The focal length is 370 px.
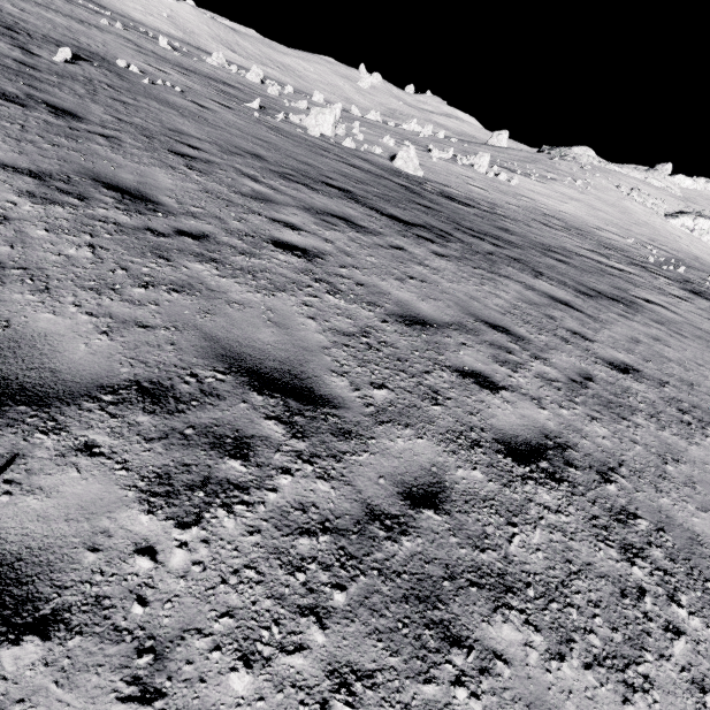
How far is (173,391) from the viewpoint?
99.8 inches

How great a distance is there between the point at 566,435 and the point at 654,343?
6852mm

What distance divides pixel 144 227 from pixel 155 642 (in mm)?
4286

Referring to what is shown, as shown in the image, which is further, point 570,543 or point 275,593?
point 570,543

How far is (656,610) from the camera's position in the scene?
2.50 metres

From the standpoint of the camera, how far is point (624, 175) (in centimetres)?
5514

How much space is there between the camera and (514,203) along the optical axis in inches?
973

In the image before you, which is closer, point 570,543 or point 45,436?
point 45,436

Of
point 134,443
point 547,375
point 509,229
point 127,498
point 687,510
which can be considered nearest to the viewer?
point 127,498

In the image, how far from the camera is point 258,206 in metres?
6.49

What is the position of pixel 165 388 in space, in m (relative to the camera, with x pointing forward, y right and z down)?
(2.53, -1.31, 0.23)

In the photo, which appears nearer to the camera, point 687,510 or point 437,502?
point 437,502

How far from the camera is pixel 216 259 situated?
434 centimetres

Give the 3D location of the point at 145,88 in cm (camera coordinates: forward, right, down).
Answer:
(1242, -714, -909)

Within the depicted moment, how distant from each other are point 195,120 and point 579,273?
13.7m

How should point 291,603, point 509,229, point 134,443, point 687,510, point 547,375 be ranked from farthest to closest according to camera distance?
point 509,229, point 547,375, point 687,510, point 134,443, point 291,603

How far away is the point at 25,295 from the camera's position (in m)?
2.78

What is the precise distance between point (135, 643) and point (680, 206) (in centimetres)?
7195

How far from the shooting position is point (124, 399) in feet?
7.70

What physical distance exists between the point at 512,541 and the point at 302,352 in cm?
223

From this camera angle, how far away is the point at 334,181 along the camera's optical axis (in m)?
11.0

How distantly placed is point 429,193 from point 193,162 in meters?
11.7

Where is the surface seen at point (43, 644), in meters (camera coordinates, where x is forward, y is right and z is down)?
(1.37, -1.16, 1.08)
